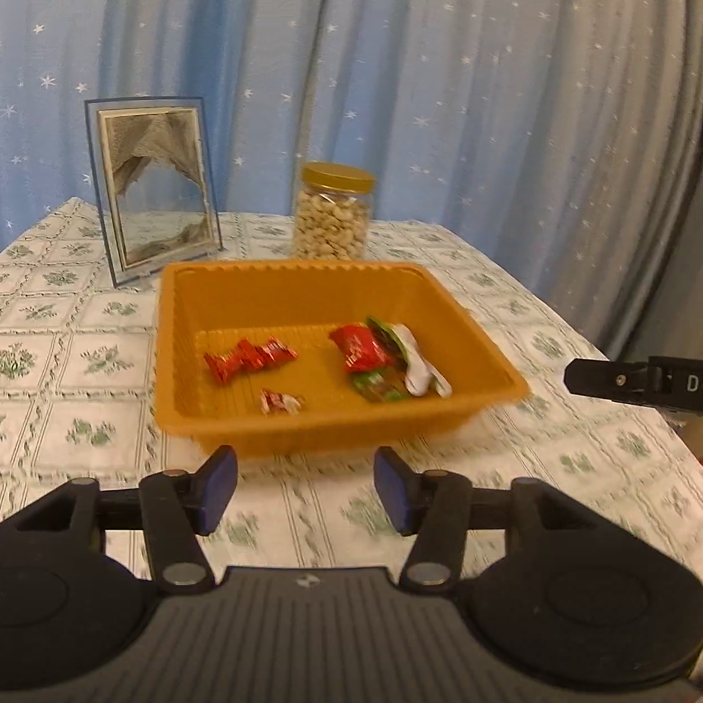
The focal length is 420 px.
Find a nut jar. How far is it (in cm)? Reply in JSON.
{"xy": [333, 215], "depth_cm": 49.5}
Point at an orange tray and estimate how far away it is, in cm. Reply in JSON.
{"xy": [295, 291], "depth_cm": 41.3}
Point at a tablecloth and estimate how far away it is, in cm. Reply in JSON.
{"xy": [38, 357], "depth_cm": 33.8}
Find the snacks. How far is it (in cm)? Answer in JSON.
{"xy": [363, 348], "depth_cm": 36.3}
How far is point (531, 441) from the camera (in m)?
0.34
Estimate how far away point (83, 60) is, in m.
0.52
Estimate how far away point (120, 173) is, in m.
0.41
